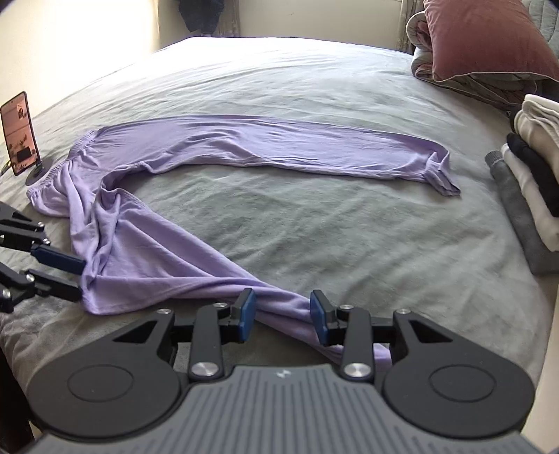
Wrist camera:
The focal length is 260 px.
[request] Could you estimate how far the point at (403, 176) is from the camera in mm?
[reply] 293
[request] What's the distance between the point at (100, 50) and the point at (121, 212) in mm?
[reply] 2136
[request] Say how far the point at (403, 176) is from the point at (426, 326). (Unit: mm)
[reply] 261
